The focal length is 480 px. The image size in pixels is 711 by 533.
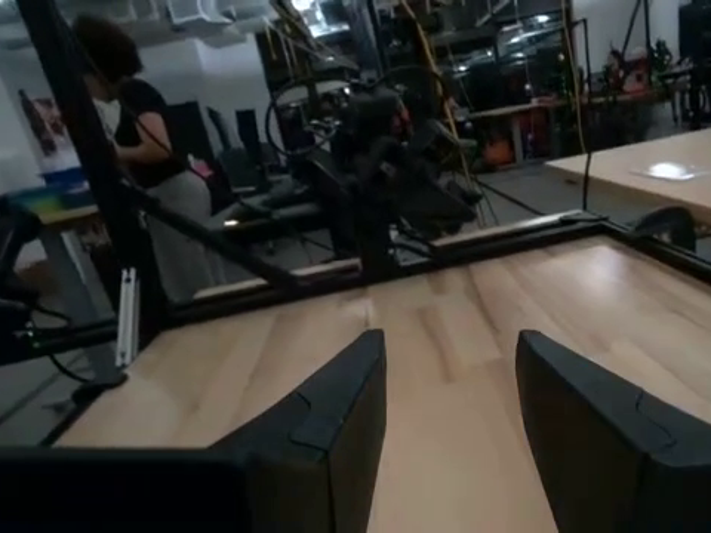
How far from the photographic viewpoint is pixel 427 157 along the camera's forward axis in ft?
1.96

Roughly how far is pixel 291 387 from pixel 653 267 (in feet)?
1.52

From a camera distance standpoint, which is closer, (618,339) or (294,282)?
(618,339)

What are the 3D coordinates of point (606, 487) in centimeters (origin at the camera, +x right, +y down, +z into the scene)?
(3.5, 3.1, 6.4)

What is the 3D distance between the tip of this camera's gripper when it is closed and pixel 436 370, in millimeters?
377

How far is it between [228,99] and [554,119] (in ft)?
10.28

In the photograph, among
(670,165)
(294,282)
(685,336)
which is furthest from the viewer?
(670,165)

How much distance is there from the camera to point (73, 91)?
67.4 cm

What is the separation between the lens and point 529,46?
454.9cm

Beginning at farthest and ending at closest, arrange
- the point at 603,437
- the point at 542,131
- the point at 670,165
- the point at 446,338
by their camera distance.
the point at 542,131, the point at 670,165, the point at 446,338, the point at 603,437

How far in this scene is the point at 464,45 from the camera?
4.75 m

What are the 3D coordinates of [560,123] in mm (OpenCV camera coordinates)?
(2043, -1424, 4614)

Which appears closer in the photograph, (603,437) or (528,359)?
(603,437)

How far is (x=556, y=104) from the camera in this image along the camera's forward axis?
15.040 ft

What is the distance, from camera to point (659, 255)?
587 mm

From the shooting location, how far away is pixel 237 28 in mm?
4408

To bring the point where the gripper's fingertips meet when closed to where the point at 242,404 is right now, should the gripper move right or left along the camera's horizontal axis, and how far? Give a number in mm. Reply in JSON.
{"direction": "left", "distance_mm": 135}

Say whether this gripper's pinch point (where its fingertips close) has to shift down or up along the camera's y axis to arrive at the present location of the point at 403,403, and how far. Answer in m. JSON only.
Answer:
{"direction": "down", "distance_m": 0.104}

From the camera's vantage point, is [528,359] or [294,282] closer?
[528,359]

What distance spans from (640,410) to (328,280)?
2.336 feet

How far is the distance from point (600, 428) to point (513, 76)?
5.22 metres

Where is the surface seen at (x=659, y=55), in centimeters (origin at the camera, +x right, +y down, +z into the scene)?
(232.9, -162.0, 345.9)

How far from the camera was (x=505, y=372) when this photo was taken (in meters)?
0.44

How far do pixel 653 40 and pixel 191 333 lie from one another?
414.2 centimetres

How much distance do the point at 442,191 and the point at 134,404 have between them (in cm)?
42.8

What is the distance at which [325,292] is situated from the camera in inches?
30.35

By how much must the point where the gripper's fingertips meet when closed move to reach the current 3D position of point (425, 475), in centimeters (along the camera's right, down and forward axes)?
(2.9, 13.0, 22.9)
